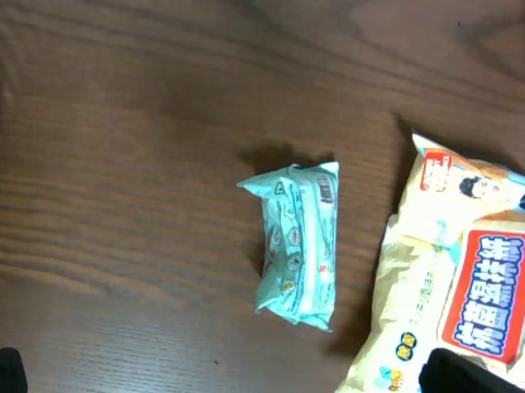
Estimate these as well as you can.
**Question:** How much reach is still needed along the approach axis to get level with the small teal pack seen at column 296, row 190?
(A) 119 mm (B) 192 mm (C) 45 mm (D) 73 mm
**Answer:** B

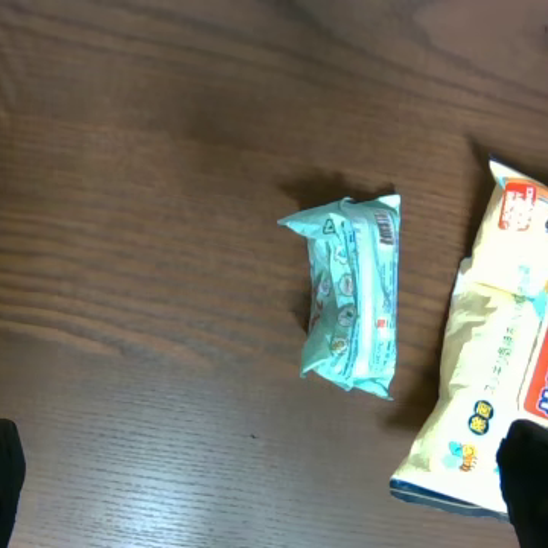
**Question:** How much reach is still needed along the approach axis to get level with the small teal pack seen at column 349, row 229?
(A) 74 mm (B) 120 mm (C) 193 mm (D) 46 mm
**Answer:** C

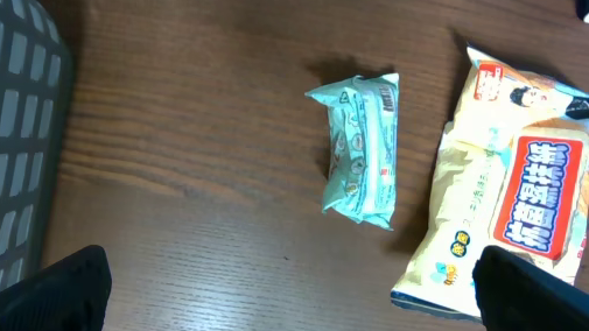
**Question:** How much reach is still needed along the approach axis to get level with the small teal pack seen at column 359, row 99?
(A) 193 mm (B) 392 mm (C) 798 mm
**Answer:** A

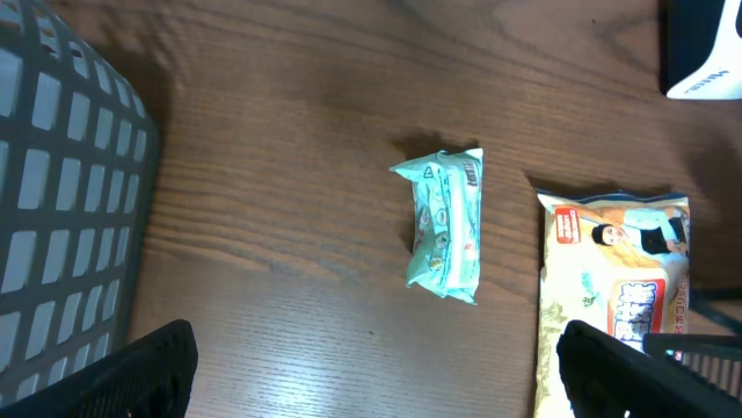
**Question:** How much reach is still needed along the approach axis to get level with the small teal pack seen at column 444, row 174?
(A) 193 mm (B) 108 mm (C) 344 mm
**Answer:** A

